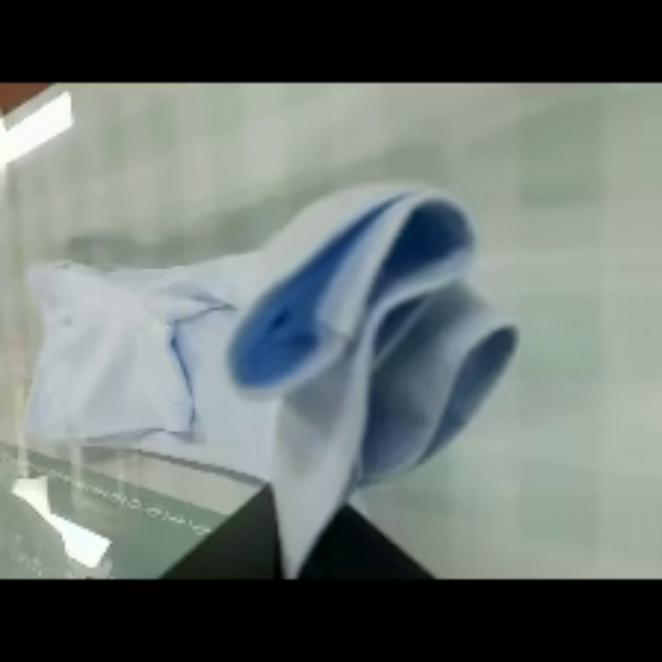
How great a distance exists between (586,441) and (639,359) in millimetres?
45

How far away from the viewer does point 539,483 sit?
327 millimetres

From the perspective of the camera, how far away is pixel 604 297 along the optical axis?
0.293m

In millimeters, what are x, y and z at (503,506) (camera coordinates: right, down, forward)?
(109, 70, 342)

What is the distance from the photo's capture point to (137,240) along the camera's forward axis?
21.94 inches

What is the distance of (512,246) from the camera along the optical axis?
0.321 meters

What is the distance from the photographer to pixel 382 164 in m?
0.369

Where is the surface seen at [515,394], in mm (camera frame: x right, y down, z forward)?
(111, 13, 330)

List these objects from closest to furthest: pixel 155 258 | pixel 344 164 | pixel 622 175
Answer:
pixel 622 175
pixel 344 164
pixel 155 258

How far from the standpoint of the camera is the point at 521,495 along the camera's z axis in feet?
1.097

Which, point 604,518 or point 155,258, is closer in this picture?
point 604,518

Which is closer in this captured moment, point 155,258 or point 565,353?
point 565,353

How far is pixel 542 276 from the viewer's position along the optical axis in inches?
12.30

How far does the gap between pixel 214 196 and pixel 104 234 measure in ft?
0.517

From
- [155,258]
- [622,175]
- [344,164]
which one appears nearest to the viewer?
[622,175]

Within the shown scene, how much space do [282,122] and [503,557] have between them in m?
0.283

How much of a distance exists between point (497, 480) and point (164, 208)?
327mm

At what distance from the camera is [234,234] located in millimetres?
467

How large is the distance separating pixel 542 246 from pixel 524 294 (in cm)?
2.3

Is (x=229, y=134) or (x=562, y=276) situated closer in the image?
(x=562, y=276)

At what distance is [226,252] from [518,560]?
10.77 inches

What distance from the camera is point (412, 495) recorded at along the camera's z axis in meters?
0.383

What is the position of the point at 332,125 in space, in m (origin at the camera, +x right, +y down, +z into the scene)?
(0.026, -0.140, 0.390)
